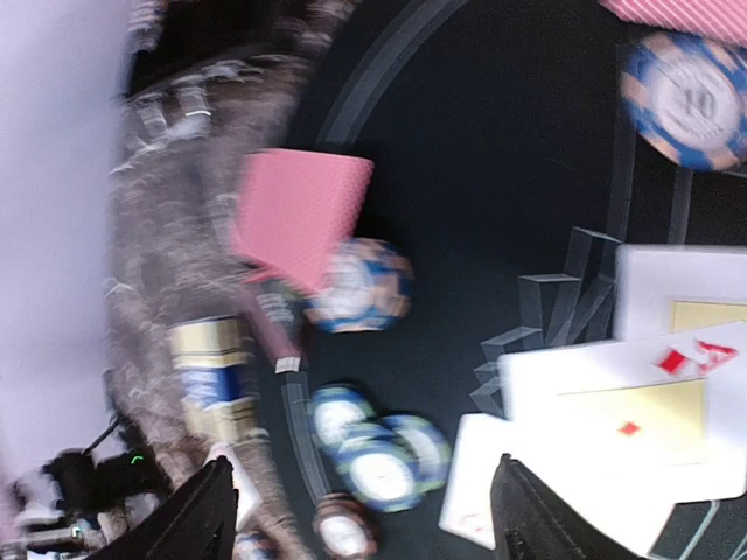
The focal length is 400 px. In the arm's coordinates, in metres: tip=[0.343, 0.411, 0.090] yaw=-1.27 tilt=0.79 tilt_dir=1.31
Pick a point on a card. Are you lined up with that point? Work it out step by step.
Card: at (651, 408)
Spot straight below the gripper: (483, 403)
Offset right in the image ~ 0.065 m
Offset up in the image ~ 0.008 m
Image right, in the arm's axes = (cos(yaw), sin(yaw)) = (cos(-1.27), sin(-1.27)) = (0.296, -0.955)
Image up, in the arm's axes = (-sin(yaw), cos(yaw)) = (0.955, 0.296)
Move = offset right * image right + offset up * image up = 0.065 * (0.296, -0.955) + 0.008 * (0.955, 0.296) = (0.027, -0.060) m
New position = tip + move = (0.343, 0.411) + (0.027, -0.060) = (0.370, 0.351) m
Distance to move = sqrt(0.027**2 + (-0.060)**2) = 0.066 m
Lined up (within 0.02 m)? 0.066 >= 0.02, so no
